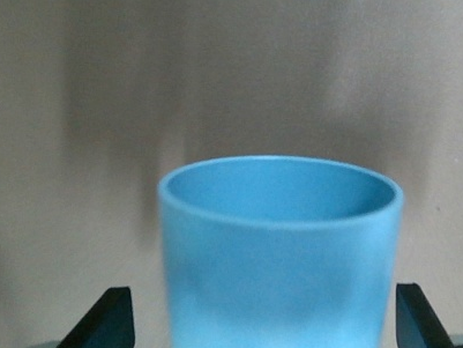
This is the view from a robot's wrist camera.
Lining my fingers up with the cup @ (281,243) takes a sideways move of 7 mm to the right.
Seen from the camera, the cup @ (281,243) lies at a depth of 116 mm.
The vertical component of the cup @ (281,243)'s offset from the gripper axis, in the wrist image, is 36 mm up.
